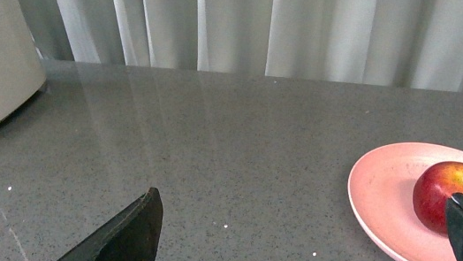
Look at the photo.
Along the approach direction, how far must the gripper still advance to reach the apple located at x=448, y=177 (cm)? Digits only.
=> 21.8
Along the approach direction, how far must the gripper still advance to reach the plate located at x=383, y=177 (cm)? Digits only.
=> 29.9
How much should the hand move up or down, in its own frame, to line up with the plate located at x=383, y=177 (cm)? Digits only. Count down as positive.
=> 22.3
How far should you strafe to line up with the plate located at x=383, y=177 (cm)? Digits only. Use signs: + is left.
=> -14.7
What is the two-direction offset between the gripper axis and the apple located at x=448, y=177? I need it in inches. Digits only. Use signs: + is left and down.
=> -7.2, 6.3
